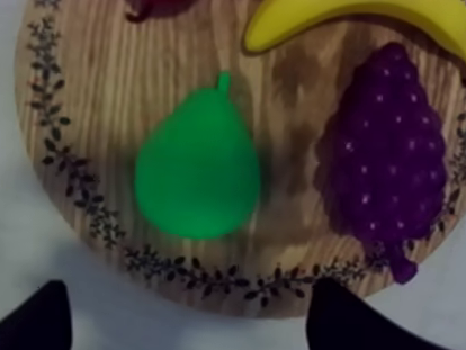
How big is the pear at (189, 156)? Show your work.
Actual size: about 7.1 cm
Endpoints: (174, 112), (217, 236)
Size in the image = sqrt((217 - 174)^2 + (236 - 112)^2) = 131 px
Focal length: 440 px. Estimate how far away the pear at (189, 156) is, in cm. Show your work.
Depth = focal length * actual size / size in the image = 440 * 7.1 / 131 = 23.8 cm
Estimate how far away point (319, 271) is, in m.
0.278
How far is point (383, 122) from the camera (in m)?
0.216
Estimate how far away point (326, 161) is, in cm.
26.8
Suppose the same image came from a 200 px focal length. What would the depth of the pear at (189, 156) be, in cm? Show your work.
Depth = focal length * actual size / size in the image = 200 * 7.1 / 131 = 10.8 cm
